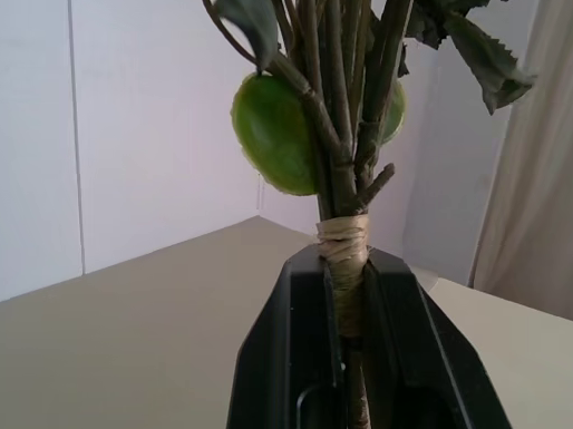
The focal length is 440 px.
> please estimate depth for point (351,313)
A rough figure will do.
9 centimeters.
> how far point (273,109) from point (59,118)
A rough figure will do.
53 centimeters.
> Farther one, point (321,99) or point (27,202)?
Point (27,202).
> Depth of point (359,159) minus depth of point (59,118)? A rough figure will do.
-44 centimeters.
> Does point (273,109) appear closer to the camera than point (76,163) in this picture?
Yes.
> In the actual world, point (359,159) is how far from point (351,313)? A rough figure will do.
3 centimeters.
